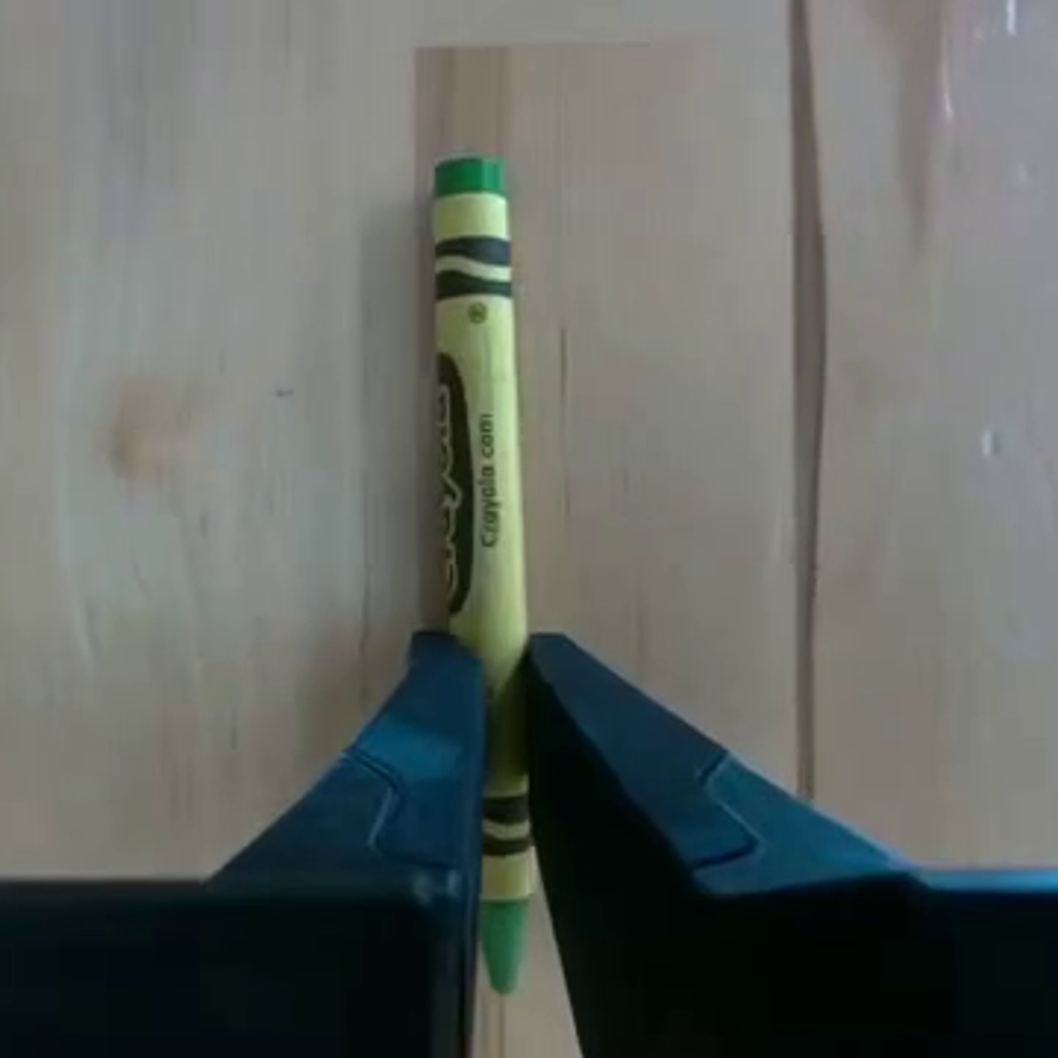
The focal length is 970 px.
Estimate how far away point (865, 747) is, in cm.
9.6
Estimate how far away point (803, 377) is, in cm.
9.4
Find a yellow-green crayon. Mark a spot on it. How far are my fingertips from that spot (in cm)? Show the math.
Where the fingertips would meet: at (526, 690), depth ≈ 10.9 cm
Yellow-green crayon: at (477, 371), depth ≈ 9.1 cm
Ahead = object depth − fingertip depth = 9.1 − 10.9 = -1.8 cm
Right of the fingertips ≈ -0.6 cm
Down from the fingertips ≈ -3.3 cm
Distance = √(ahead² + right² + down²) = √((-1.8)² + (-0.6)² + (-3.3)²) = 3.8 cm
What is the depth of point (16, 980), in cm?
3.5
